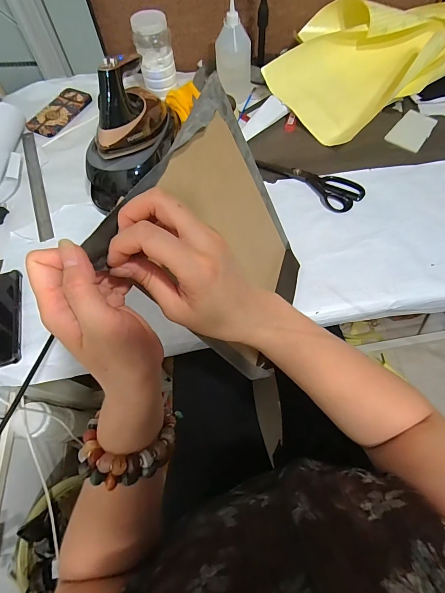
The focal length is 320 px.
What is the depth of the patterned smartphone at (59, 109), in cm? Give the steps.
Edge pixels: (35, 133), (83, 91)
Physical span across the line of sight ≈ 15.4 cm
Span in the image = √((83 − 35)² + (133 − 91)²) = 64 px
Distance = focal length × physical span ÷ span in the image = 320 × 15.4 ÷ 64 = 77.0 cm
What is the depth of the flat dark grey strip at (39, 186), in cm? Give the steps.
Edge pixels: (27, 131), (47, 241)
Physical span across the line of sight ≈ 23.5 cm
Span in the image = √((47 − 27)² + (241 − 131)²) = 112 px
Distance = focal length × physical span ÷ span in the image = 320 × 23.5 ÷ 112 = 67.1 cm
